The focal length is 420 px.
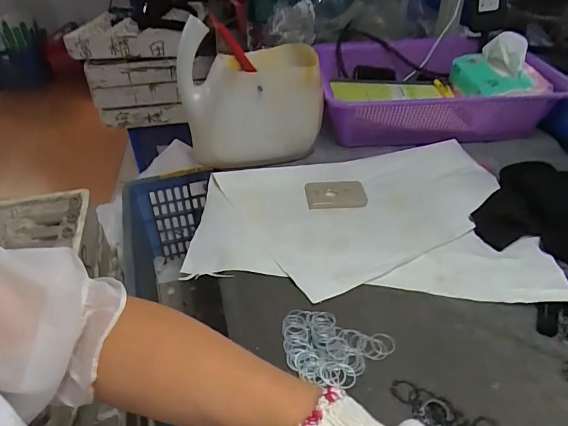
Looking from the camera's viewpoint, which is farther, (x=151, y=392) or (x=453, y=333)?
(x=453, y=333)

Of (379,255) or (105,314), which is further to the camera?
(379,255)

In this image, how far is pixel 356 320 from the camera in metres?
0.419

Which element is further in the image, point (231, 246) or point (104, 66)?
point (104, 66)

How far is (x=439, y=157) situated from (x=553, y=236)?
0.176 metres

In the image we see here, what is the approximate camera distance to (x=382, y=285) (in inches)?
17.86

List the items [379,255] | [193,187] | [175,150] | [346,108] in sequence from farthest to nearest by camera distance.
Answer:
[175,150], [193,187], [346,108], [379,255]

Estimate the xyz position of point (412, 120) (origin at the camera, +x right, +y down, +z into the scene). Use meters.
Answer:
(0.185, -0.134, 0.638)

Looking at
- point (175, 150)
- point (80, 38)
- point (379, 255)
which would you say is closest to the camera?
point (379, 255)

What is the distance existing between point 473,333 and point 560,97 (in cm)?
38.3

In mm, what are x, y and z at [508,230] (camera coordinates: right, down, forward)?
(259, 22, 518)

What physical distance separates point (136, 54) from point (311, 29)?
2.843ft

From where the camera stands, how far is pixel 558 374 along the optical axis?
15.15 inches

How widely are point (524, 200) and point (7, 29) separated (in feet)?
9.129

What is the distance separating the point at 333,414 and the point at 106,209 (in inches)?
35.04

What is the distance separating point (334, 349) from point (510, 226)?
10.85 inches

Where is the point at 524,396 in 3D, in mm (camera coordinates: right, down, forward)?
(202, 156, 371)

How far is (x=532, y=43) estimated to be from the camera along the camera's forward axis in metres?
0.709

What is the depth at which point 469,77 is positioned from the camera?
2.333ft

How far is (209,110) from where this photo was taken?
0.588m

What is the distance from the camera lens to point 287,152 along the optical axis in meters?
0.636

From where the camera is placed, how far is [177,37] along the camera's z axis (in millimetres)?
1456

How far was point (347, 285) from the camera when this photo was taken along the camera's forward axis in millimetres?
448
